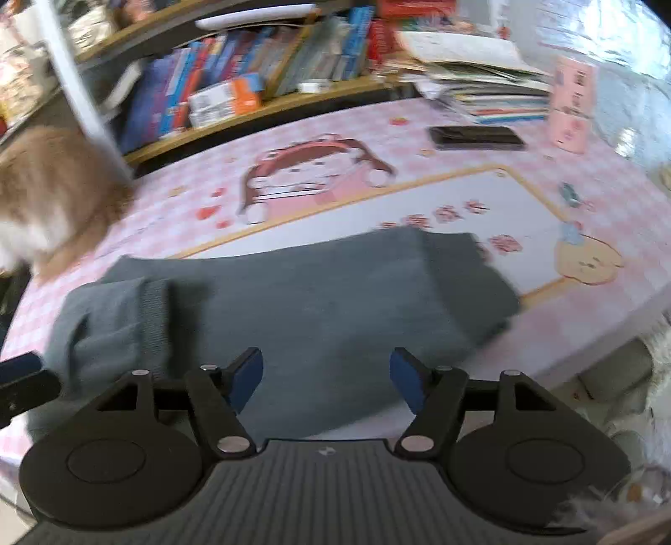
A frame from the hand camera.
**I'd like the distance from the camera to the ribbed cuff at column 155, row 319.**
about 23.1 cm

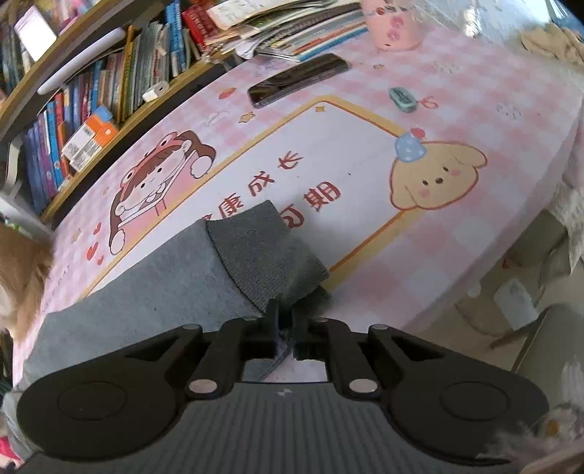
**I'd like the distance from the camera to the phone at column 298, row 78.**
about 35.4 cm

